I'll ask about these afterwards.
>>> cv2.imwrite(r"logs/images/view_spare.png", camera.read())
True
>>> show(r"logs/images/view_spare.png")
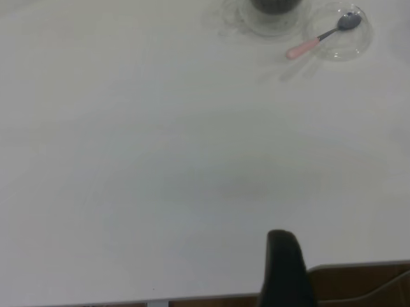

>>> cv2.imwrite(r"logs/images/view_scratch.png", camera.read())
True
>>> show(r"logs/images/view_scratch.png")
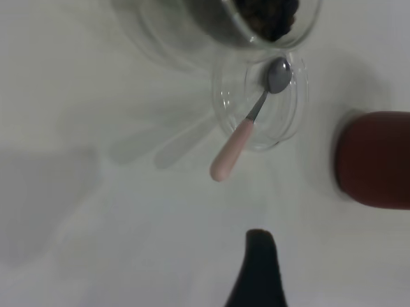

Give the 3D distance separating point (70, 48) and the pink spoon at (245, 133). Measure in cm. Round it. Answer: 12
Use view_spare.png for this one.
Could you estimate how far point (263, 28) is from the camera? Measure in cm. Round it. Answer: 59
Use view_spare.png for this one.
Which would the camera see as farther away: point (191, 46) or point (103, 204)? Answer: point (191, 46)
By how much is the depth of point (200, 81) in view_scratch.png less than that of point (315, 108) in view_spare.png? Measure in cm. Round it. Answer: 24
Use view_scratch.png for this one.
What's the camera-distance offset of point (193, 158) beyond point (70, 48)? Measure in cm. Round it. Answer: 6
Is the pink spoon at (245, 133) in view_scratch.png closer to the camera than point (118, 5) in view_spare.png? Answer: Yep.
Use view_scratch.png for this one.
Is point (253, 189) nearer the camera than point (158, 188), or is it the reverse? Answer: point (158, 188)
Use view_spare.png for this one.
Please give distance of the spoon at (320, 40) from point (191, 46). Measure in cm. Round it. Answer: 17
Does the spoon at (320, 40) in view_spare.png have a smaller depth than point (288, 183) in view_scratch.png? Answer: Nope.
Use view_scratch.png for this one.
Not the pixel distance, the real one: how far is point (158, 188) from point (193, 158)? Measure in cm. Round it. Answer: 4
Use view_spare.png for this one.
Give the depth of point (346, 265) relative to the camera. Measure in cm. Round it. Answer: 45
